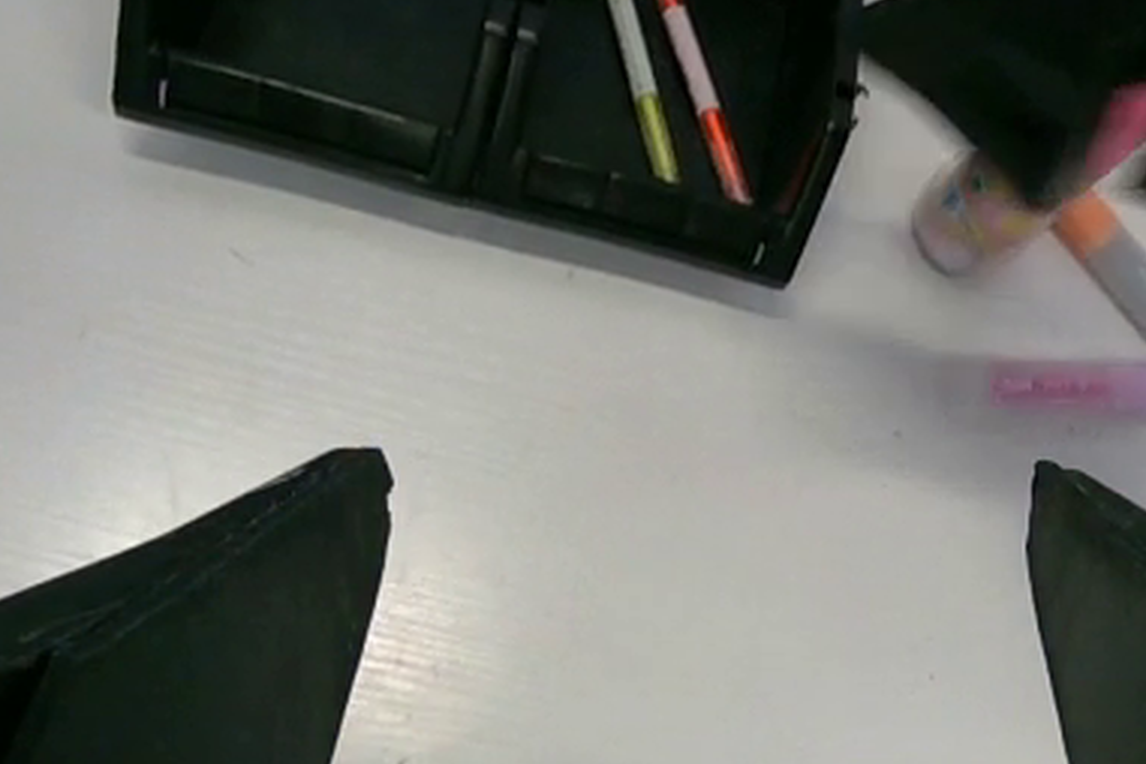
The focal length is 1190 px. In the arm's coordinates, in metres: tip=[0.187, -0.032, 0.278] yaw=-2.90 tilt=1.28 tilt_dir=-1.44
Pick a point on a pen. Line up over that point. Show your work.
Pen: pixel (624, 13)
Spot straight below the gripper: (471, 689)
Offset right in the picture: about 0.036 m
Offset up in the picture: about 0.266 m
Picture right, in the arm's axes = (cos(yaw), sin(yaw)) = (cos(-2.90), sin(-2.90)) = (-0.971, -0.239)
Picture up, in the arm's axes = (-sin(yaw), cos(yaw)) = (0.239, -0.971)
Move = offset right * picture right + offset up * picture up = 0.036 * (-0.971, -0.239) + 0.266 * (0.239, -0.971) = (0.029, -0.267) m
New position = tip + move = (0.187, -0.032) + (0.029, -0.267) = (0.216, -0.299) m
Distance to move = sqrt(0.029^2 + (-0.267)^2) = 0.269 m
Lined up before moving (within 0.02 m)? 0.269 >= 0.02, so no
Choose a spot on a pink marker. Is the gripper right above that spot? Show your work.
Pink marker: pixel (1105, 389)
Spot straight below the gripper: (471, 689)
Offset right in the picture: about 0.243 m
Offset up in the picture: about 0.125 m
Picture right, in the arm's axes = (cos(yaw), sin(yaw)) = (cos(-2.90), sin(-2.90)) = (-0.971, -0.239)
Picture up, in the arm's axes = (-sin(yaw), cos(yaw)) = (0.239, -0.971)
Move = offset right * picture right + offset up * picture up = 0.243 * (-0.971, -0.239) + 0.125 * (0.239, -0.971) = (-0.206, -0.179) m
New position = tip + move = (0.187, -0.032) + (-0.206, -0.179) = (-0.019, -0.211) m
Distance to move = sqrt((-0.206)^2 + (-0.179)^2) = 0.273 m
Lined up (within 0.02 m)? 0.273 >= 0.02, so no
